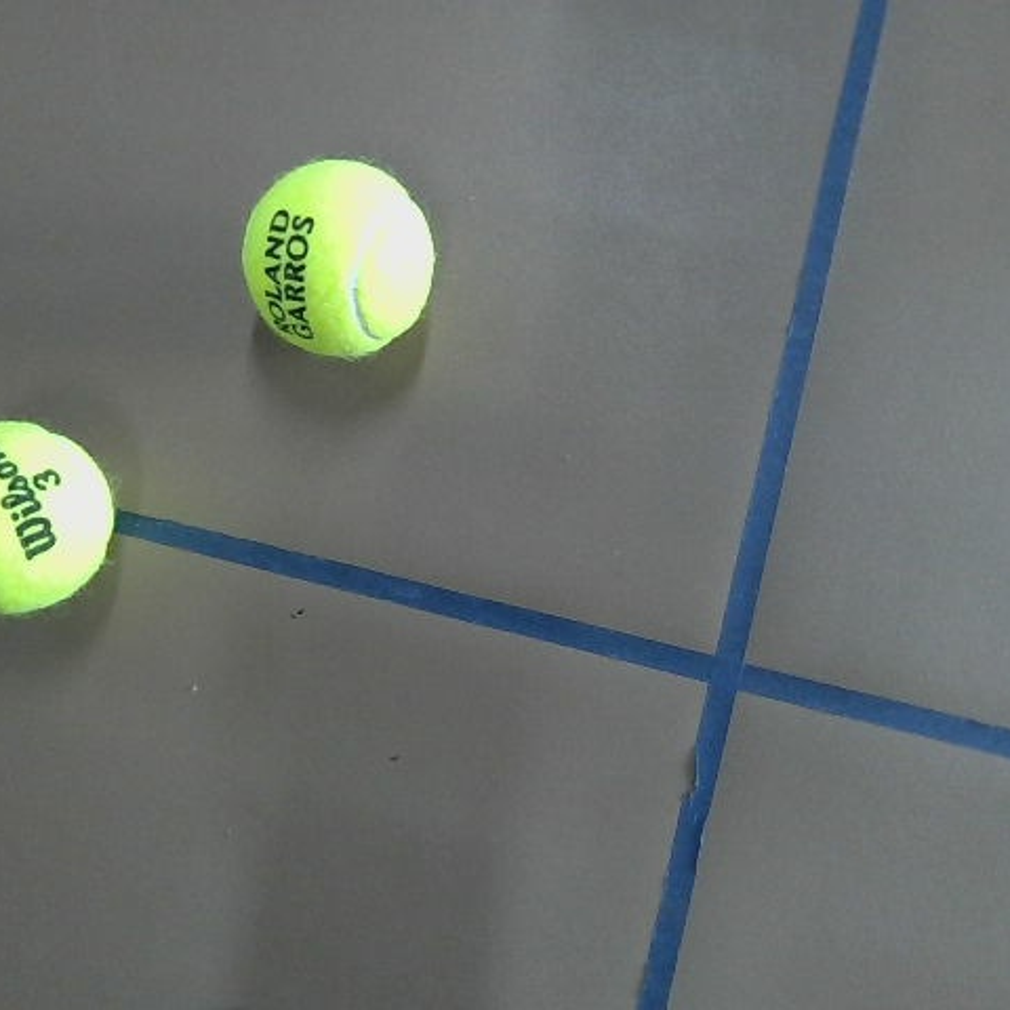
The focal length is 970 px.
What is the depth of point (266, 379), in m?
0.382
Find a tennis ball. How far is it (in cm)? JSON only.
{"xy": [339, 253], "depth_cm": 31.7}
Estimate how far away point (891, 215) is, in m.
0.371
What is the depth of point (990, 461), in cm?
35.6
